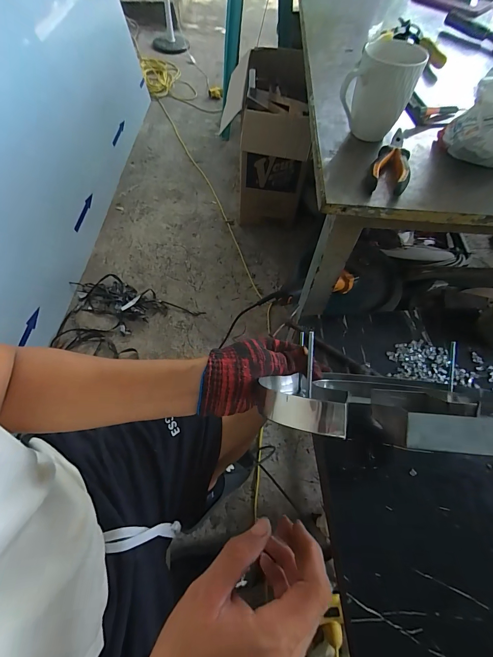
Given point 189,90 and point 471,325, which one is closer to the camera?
point 471,325

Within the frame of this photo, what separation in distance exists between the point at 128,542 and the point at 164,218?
4.442 ft

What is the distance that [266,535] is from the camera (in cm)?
23.4

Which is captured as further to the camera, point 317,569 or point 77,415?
point 77,415

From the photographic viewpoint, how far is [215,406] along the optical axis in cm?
33.0

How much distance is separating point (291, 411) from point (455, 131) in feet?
1.614

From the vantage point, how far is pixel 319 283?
62.6 centimetres

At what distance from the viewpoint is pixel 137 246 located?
1351mm

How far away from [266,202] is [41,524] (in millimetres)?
1273

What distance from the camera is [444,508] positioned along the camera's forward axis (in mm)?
393

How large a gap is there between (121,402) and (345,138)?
0.509 metres

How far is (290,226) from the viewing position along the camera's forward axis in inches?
52.61

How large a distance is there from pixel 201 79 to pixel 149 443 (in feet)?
8.818

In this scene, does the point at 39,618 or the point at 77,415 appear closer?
the point at 39,618

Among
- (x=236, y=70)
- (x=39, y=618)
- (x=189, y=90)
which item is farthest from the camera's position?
(x=189, y=90)

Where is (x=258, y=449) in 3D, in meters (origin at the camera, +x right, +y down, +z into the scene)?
(0.039, 0.381, 0.967)

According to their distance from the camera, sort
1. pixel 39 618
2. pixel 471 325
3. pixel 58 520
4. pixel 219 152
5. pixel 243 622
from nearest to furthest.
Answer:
pixel 243 622 → pixel 39 618 → pixel 58 520 → pixel 471 325 → pixel 219 152

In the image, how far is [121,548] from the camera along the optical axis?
1.258ft

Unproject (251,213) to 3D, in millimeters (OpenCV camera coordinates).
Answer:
(24, -513, 1371)

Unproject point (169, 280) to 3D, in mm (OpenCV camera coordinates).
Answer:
(-318, -200, 1279)

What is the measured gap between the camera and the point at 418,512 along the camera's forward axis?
39.1 cm

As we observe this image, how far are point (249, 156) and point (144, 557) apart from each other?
4.007 ft

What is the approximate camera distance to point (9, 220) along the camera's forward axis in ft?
6.597
